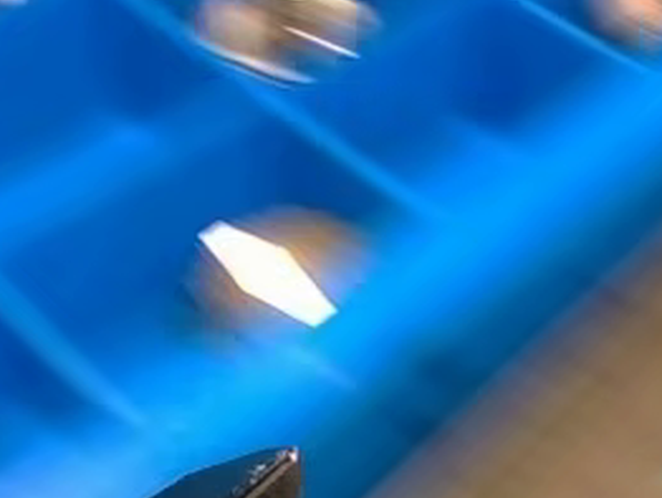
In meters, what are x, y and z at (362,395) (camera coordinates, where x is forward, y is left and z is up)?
(0.142, -0.005, -0.021)

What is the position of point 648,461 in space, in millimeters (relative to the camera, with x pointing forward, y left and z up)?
(192, -64, -43)

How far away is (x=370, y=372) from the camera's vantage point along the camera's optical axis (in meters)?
0.14

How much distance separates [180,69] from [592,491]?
117mm

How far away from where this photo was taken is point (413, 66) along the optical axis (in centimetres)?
21.4

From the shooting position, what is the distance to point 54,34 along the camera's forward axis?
0.693ft

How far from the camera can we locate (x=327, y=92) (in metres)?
0.20

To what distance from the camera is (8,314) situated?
16.3cm

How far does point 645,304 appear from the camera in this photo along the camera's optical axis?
8.49 inches

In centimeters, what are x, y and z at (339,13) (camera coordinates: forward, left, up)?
(23.0, -0.3, 5.1)

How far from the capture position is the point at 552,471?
0.622ft

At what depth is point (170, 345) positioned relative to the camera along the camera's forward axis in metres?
0.20

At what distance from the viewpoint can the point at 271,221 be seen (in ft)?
0.64
